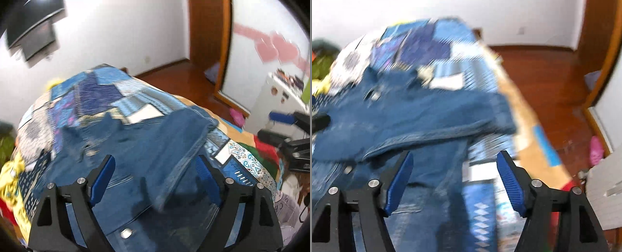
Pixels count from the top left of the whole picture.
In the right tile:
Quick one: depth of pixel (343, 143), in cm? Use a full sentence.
Pixel (343, 143) appears at a camera distance of 26.1 cm.
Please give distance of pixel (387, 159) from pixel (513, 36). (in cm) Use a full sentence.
The straight-line distance between pixel (387, 159) and pixel (513, 36) is 170.7 cm.
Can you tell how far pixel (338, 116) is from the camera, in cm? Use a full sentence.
Looking through the camera, pixel (338, 116) is about 31.5 cm away.
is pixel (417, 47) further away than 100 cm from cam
No.
